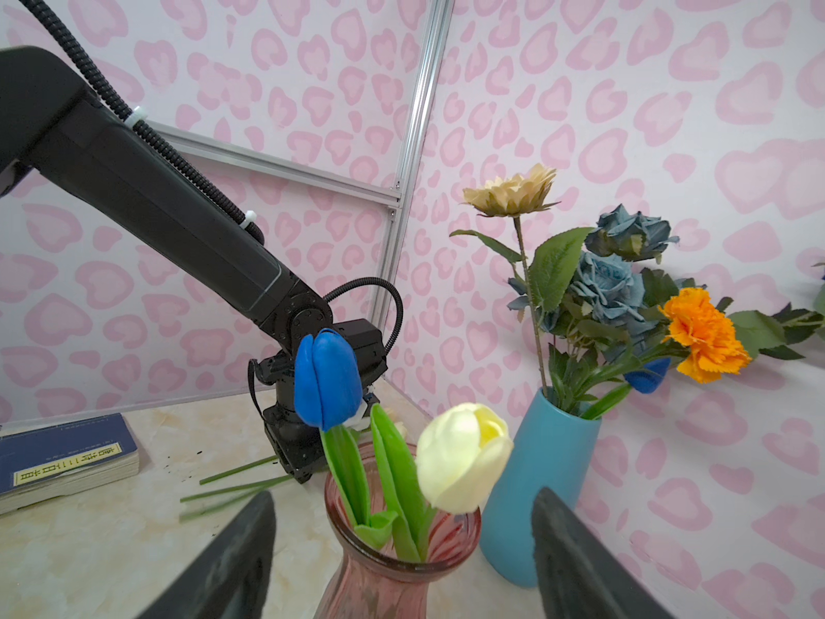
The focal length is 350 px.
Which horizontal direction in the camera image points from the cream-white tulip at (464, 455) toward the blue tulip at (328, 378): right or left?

left

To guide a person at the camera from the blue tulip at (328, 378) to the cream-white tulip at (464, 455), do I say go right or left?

right

